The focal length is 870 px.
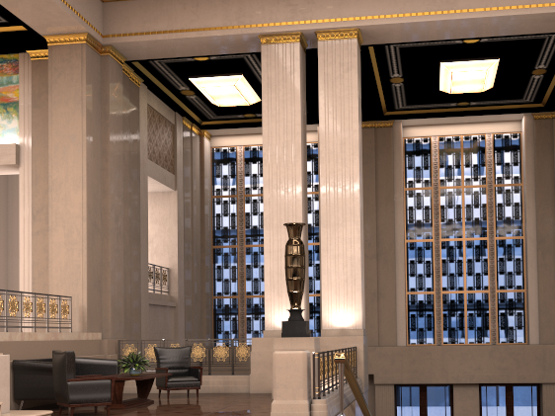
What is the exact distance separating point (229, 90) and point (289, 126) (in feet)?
12.9

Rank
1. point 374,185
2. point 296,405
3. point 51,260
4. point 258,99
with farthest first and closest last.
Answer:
point 374,185, point 258,99, point 51,260, point 296,405

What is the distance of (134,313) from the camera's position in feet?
57.2

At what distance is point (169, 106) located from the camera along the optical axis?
67.6 ft

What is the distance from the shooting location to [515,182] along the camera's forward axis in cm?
2203

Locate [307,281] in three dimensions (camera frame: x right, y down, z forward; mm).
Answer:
(547, 1329, 15740)

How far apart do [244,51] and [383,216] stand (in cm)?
680

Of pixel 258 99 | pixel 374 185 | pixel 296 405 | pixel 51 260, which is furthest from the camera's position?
pixel 374 185

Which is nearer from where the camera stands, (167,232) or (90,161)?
(90,161)

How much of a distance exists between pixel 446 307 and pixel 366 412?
31.1 ft

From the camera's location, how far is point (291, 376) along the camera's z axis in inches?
383

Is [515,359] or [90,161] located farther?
[515,359]

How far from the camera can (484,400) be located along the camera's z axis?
21.0m

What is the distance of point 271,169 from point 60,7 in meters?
4.36

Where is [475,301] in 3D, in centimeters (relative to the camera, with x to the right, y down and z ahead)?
(501, 237, 2178)

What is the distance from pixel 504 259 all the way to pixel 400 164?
354 cm

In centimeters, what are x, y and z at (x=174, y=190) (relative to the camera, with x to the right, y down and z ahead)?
(-244, -40, 2079)

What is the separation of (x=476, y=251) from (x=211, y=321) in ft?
23.3

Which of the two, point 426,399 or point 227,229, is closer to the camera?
point 426,399

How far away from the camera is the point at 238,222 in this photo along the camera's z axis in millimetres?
23146

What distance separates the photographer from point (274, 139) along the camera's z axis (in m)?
15.7

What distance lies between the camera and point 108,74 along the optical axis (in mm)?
16393

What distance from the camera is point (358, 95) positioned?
618 inches
